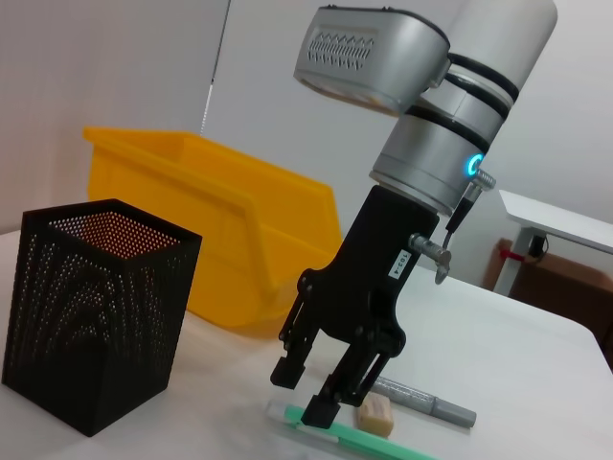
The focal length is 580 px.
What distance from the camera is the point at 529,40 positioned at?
0.309 m

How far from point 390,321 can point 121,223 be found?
0.184m

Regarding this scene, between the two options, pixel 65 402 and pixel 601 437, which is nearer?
pixel 65 402

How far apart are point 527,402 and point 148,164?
38.3 cm

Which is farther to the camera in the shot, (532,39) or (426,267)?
(426,267)

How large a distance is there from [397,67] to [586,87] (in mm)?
2487

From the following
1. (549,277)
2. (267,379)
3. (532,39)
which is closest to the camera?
(532,39)

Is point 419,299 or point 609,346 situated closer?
point 419,299

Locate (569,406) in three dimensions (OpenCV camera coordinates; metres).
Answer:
(0.242, 0.157, 0.530)

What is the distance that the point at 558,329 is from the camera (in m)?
0.721

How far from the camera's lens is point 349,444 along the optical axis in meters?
0.381

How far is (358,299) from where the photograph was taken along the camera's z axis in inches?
13.14

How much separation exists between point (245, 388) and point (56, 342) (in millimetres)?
142

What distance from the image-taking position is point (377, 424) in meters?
0.400

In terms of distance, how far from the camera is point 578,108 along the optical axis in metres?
2.451

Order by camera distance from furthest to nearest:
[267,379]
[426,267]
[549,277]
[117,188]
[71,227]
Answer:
[549,277] → [426,267] → [117,188] → [267,379] → [71,227]

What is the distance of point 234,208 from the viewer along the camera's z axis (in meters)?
0.454

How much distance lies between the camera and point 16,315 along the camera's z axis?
33.4 cm

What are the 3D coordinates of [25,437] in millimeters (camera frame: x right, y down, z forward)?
(-148, 110, 317)

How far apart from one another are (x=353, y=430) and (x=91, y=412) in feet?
0.537

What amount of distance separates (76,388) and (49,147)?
0.336 metres

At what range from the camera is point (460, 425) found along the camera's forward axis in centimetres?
44.8

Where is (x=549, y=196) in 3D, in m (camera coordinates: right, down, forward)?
(1.081, -0.155, 2.554)
